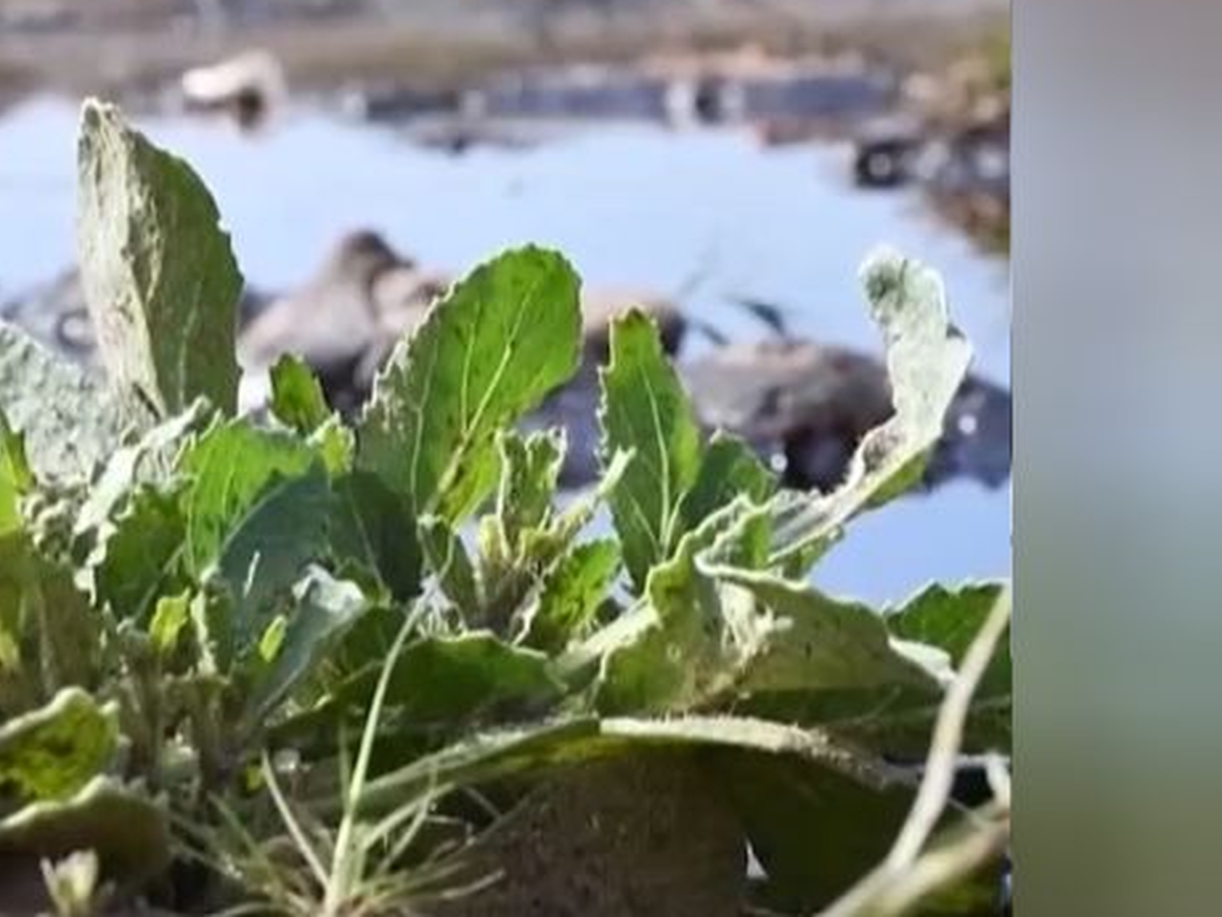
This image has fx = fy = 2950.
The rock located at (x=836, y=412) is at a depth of 2.24 m.
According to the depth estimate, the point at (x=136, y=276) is 2.24 m from the camera.
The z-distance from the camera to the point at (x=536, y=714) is 2.22 m.
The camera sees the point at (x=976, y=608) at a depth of 2.23 m.
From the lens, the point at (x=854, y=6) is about 2.24 m away.
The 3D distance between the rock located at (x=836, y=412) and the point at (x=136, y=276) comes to 0.54 m.
